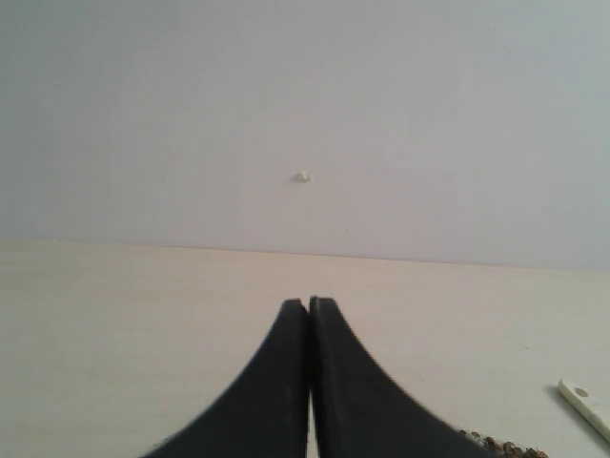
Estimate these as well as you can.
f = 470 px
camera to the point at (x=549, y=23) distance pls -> 62.6 centimetres.
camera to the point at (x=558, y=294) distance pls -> 71.4 centimetres.
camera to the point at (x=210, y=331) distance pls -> 51.1 centimetres.
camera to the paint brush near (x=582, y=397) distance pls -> 46.8 centimetres.
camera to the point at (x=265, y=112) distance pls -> 63.0 centimetres.
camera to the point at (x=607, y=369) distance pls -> 53.8 centimetres.
